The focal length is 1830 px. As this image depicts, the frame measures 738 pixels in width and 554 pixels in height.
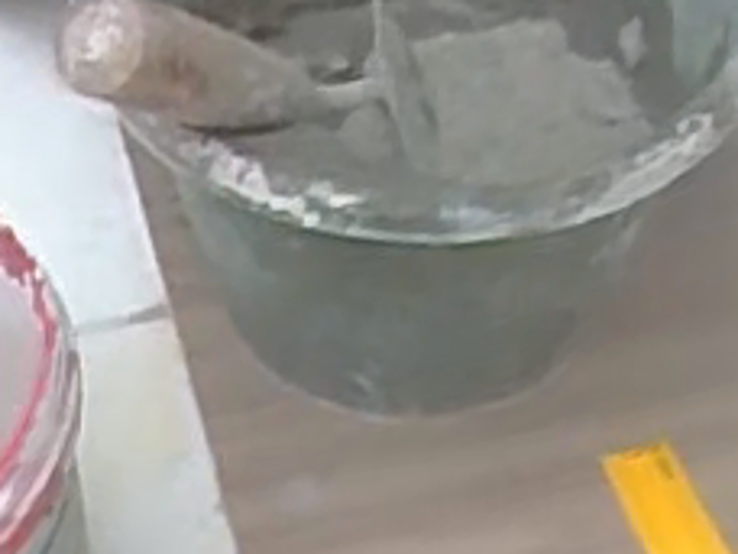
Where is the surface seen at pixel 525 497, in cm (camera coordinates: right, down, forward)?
(6.0, 8.5, 70.6)

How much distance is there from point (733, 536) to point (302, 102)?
23.7 cm

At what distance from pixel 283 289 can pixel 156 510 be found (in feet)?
0.365

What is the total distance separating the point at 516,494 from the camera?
27.82 inches

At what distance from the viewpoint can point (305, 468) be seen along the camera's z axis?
714mm

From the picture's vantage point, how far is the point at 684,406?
0.732 m

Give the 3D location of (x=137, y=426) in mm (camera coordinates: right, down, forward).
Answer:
(-91, 59, 717)

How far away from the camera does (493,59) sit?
0.746m

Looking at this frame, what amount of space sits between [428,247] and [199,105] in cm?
8.5

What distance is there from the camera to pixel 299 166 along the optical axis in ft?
2.007

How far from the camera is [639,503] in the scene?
0.698 meters

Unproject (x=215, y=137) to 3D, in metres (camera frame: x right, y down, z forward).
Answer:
(-0.050, -0.045, 0.593)

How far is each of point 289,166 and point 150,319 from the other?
0.581 feet

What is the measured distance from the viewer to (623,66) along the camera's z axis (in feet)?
2.432

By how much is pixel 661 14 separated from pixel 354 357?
0.641ft

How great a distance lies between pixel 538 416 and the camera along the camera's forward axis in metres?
0.728

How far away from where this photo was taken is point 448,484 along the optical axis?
2.339 ft
